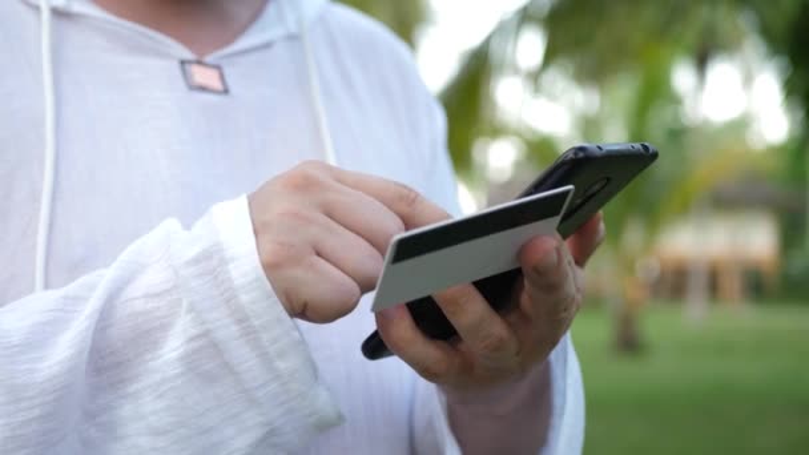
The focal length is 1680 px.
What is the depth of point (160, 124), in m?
0.851
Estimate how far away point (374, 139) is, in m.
0.931
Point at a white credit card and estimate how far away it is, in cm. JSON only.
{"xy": [465, 246], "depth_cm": 68.9}
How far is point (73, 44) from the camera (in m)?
0.852
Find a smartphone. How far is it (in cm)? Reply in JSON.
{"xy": [586, 204], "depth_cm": 79.8}
